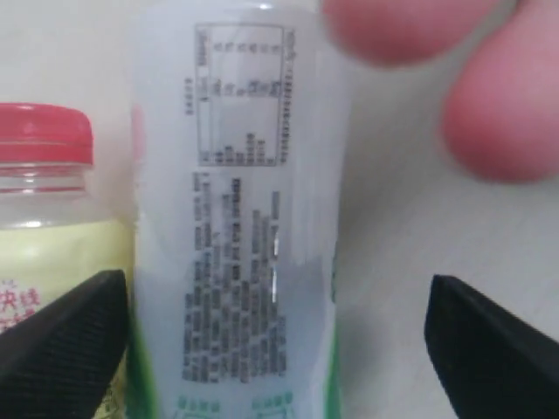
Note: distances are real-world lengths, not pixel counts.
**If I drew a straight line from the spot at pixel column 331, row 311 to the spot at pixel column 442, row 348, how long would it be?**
Approximately 2.9 cm

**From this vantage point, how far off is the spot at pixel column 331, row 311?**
Approximately 11.3 cm

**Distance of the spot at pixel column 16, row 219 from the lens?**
Approximately 12.2 cm

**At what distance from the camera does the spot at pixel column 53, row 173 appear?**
Approximately 13.4 cm

